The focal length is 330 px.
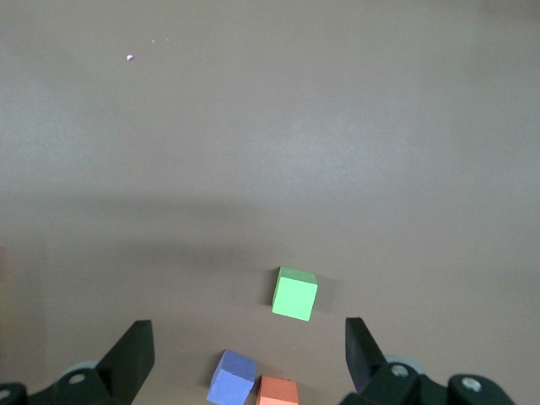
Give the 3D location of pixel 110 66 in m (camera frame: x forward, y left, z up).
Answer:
(0.521, 0.259, 0.222)

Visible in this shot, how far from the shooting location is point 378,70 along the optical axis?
0.532 meters

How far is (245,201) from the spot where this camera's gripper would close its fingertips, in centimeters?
39.0

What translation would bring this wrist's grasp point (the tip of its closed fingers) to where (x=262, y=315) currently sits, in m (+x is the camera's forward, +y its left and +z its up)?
(0.401, 0.005, -0.135)

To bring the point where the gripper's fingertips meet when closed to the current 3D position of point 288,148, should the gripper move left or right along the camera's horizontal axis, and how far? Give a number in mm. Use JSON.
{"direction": "right", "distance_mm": 38}

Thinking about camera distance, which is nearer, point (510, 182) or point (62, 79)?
point (62, 79)

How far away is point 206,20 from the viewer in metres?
0.518

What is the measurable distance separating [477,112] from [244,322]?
0.533 meters

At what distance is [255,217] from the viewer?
550 mm

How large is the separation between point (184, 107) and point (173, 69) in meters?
0.062

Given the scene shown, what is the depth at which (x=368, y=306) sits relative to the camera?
569 mm

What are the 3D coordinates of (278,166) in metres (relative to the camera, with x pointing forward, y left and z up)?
(0.543, -0.011, 0.062)

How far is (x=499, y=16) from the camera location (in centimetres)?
52.7

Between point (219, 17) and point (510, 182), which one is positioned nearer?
point (219, 17)

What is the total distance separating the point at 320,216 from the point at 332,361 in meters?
0.261

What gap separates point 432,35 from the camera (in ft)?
1.733

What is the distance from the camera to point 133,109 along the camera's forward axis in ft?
1.733

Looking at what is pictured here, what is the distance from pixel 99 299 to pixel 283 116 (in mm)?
440

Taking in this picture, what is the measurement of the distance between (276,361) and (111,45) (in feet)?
1.959

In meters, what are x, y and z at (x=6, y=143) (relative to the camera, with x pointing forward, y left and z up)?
(0.527, 0.433, 0.099)

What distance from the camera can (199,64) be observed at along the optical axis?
0.524 m

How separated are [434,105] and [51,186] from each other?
65.0cm

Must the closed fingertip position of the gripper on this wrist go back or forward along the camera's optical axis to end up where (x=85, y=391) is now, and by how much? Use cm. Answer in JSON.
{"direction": "back", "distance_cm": 6.7}

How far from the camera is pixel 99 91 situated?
20.64 inches
